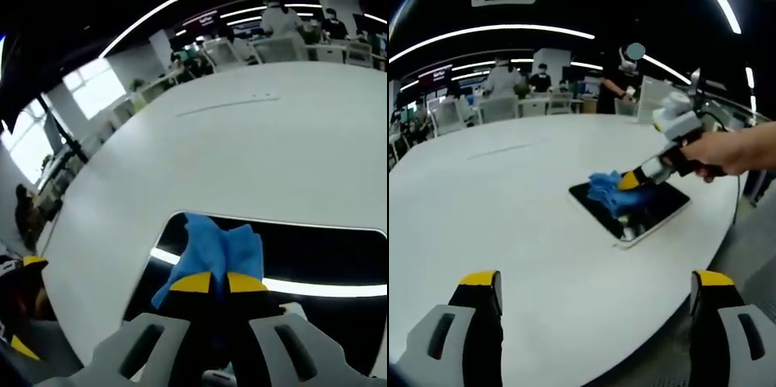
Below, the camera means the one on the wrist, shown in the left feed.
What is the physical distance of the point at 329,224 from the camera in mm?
111

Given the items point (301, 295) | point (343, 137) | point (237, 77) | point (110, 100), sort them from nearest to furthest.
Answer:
point (301, 295) < point (343, 137) < point (237, 77) < point (110, 100)

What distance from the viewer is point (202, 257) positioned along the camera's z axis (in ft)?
0.375

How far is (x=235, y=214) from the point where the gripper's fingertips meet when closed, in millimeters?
57

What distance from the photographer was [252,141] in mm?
231

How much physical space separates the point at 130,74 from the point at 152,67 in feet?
2.800

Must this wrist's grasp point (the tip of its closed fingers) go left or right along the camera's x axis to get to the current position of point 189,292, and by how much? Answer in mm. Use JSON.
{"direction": "left", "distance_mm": 28}

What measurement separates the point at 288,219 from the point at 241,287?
0.084m

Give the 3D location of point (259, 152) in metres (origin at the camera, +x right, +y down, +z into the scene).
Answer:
(0.086, -0.055, 0.210)

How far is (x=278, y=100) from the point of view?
29.2 centimetres

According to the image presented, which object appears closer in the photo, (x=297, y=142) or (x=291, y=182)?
(x=291, y=182)

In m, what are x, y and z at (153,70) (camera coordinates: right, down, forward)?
(-1.444, -4.078, 4.486)

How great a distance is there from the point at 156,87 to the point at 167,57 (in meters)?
2.333

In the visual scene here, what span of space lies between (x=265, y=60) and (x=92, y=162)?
1557 mm

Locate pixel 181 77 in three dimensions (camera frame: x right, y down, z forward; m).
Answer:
(-0.366, -2.730, 3.351)

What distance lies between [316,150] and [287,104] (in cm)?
16.1

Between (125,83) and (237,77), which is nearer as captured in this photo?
(237,77)

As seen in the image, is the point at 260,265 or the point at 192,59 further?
the point at 192,59

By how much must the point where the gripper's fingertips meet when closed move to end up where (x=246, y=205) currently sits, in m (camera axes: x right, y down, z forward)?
(0.030, -0.046, 0.041)

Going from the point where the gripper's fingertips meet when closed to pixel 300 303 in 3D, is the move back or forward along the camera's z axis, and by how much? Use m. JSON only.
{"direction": "back", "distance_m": 0.041}

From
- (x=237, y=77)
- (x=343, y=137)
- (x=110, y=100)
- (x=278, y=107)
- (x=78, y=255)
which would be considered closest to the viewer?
(x=343, y=137)

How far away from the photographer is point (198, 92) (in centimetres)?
56.8

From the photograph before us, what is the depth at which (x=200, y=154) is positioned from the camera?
0.859ft

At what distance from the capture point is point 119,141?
580 mm

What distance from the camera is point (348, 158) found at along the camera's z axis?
137mm

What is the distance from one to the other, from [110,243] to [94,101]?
16.815 ft

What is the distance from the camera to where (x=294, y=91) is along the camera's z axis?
299 millimetres
